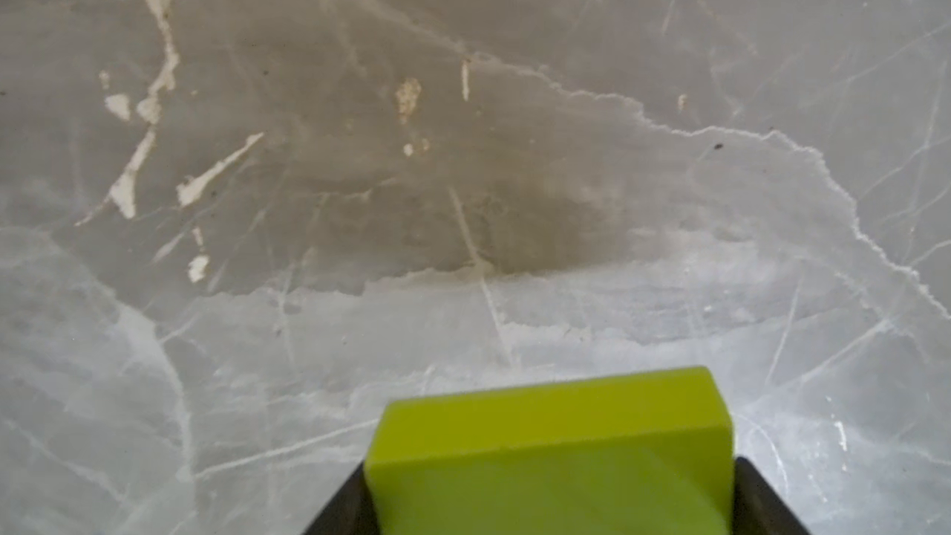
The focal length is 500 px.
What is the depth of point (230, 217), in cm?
14.0
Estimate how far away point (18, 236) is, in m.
0.141
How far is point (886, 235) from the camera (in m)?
0.140
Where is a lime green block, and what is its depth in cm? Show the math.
Location: (551, 483)
Edge pixels: (375, 503), (733, 463)
Apparent size = sqrt((733 - 375)^2 + (503 - 463)^2) = 360 px
Real size ≈ 5.9 cm
Depth = focal length * real size / apparent size = 500 * 5.9 / 360 = 8.2 cm
